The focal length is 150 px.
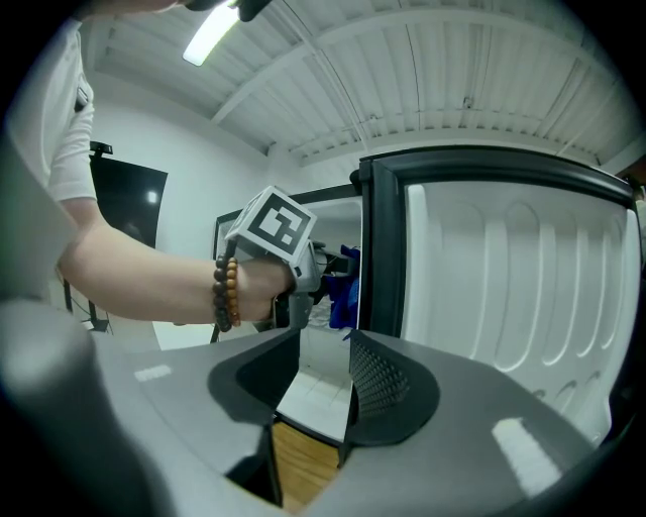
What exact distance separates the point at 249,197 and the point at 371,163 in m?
2.171

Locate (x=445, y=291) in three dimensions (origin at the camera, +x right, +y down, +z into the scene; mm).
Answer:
(102, 31, 108)

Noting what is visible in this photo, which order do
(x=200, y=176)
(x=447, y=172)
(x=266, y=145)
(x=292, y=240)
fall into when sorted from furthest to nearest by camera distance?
(x=266, y=145) → (x=200, y=176) → (x=292, y=240) → (x=447, y=172)

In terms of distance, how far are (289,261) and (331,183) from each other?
3.658 metres

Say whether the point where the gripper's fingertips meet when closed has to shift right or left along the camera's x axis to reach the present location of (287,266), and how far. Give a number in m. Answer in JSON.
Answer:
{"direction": "left", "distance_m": 0.036}

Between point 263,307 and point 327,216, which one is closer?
point 263,307

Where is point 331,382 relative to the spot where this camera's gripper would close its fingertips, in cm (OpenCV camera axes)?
(2.3, 28.2, 22.7)

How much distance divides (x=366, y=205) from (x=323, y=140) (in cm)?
254.0

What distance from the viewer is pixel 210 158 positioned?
1.351 m

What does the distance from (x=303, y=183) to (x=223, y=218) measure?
260.2 cm

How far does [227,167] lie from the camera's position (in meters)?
1.558

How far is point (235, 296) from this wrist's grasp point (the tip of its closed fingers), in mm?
89

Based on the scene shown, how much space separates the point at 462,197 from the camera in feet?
0.336

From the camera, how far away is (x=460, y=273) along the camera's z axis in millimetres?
104

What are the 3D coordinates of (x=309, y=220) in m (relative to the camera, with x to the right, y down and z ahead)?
(-0.019, -0.040, 0.172)

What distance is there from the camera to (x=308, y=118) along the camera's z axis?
1.585m

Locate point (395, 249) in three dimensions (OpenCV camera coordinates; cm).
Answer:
(5.6, -0.4, 11.7)

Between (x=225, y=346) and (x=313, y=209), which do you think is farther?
(x=313, y=209)

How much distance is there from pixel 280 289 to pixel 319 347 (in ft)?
1.197

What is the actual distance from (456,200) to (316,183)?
368.0 cm

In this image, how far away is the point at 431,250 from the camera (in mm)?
114

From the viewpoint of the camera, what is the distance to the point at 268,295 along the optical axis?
0.161 metres

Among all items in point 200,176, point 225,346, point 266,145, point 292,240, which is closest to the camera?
point 225,346

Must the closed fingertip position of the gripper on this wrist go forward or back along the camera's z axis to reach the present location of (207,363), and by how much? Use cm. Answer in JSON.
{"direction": "back", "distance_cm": 5.8}

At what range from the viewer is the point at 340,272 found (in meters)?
0.215

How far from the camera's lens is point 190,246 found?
1.269m

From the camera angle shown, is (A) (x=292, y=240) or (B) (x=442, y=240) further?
(A) (x=292, y=240)
